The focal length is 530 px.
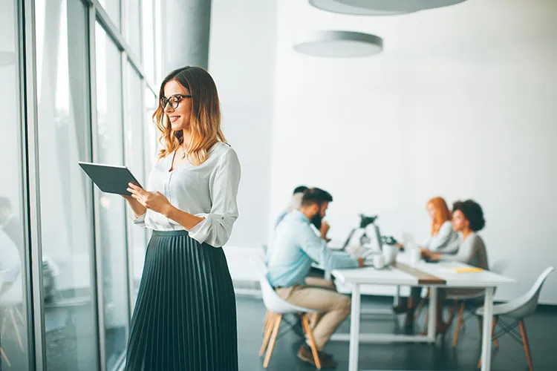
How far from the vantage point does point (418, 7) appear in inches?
149

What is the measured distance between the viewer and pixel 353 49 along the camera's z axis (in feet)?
18.5

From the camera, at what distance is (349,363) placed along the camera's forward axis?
408cm

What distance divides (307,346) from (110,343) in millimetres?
1784

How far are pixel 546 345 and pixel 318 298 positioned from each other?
8.05ft

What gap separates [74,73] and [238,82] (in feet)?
15.5

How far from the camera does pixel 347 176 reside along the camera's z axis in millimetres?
7230

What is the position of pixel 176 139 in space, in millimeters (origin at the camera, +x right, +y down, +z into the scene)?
(-430, -192, 2230)

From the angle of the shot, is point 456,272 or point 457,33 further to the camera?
point 457,33

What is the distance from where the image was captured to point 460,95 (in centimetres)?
709

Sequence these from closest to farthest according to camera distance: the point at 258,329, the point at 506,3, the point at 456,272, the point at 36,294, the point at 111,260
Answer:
the point at 36,294, the point at 111,260, the point at 456,272, the point at 258,329, the point at 506,3

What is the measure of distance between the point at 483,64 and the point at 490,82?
25cm

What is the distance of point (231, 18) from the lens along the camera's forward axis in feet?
23.5

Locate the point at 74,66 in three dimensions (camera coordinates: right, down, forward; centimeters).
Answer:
(-101, -59, 262)

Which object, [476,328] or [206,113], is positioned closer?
[206,113]

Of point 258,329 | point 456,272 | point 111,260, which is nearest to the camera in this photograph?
point 111,260

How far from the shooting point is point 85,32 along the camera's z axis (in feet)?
9.14

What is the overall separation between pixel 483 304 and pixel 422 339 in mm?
649

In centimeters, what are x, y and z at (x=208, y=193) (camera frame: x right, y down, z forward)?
(-28, 3, 210)

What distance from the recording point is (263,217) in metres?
7.39

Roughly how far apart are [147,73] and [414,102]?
3.64 metres

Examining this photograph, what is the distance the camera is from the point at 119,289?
3.87 m

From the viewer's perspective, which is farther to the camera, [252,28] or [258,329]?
[252,28]
